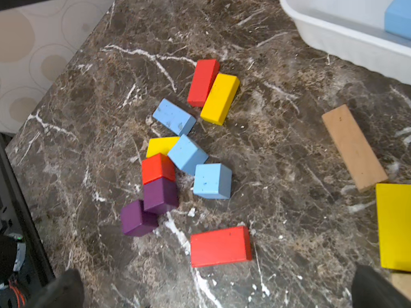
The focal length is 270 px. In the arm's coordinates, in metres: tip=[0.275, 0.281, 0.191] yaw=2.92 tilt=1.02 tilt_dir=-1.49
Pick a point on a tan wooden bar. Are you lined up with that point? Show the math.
Tan wooden bar: pixel (354, 147)
Spot straight below the gripper: (309, 282)
Gap right in the picture ≈ 0.058 m
Gap up in the picture ≈ 0.101 m
Picture right, in the arm's axes = (cos(yaw), sin(yaw)) = (cos(2.92), sin(2.92)) = (-0.976, 0.220)
Picture up, in the arm's axes = (-sin(yaw), cos(yaw)) = (-0.220, -0.976)
Move = gap right × picture right + gap up × picture up = 0.058 × (-0.976, 0.220) + 0.101 × (-0.220, -0.976) = (-0.079, -0.086) m
New position = tip + move = (0.275, 0.281) + (-0.079, -0.086) = (0.196, 0.195) m
Distance to move = √((-0.079)² + (-0.086)²) = 0.117 m
Lined up (within 0.02 m)? 0.117 ≥ 0.02, so no
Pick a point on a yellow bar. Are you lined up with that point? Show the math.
Yellow bar: pixel (401, 226)
Spot straight below the gripper: (309, 282)
Gap right in the picture ≈ 0.077 m
Gap up in the picture ≈ 0.037 m
Picture right, in the arm's axes = (cos(yaw), sin(yaw)) = (cos(2.92), sin(2.92)) = (-0.976, 0.220)
Picture up, in the arm's axes = (-sin(yaw), cos(yaw)) = (-0.220, -0.976)
Move = gap right × picture right + gap up × picture up = 0.077 × (-0.976, 0.220) + 0.037 × (-0.220, -0.976) = (-0.083, -0.019) m
New position = tip + move = (0.275, 0.281) + (-0.083, -0.019) = (0.192, 0.262) m
Distance to move = √((-0.083)² + (-0.019)²) = 0.085 m
Lined up (within 0.02 m)? 0.085 ≥ 0.02, so no
